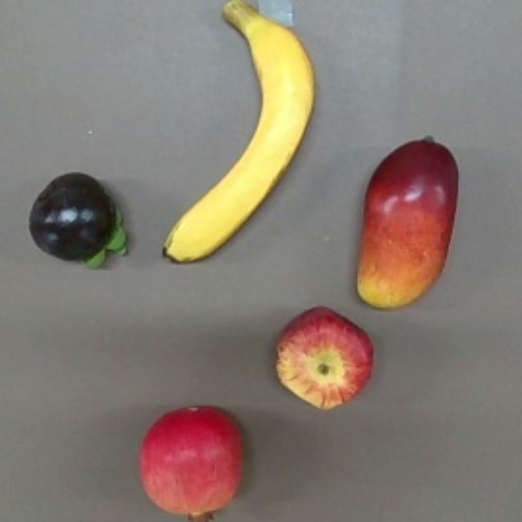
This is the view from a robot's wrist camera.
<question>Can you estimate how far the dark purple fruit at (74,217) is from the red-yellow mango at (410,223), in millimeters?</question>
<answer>230 millimeters</answer>
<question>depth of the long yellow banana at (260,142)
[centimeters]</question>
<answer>52.1 centimeters</answer>
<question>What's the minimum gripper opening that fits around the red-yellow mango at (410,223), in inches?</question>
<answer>2.4 inches</answer>
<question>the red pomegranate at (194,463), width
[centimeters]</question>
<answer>7.4 centimeters</answer>
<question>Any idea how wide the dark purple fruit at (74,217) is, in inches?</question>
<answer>2.5 inches</answer>
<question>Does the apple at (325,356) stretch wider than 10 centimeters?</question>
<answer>No</answer>
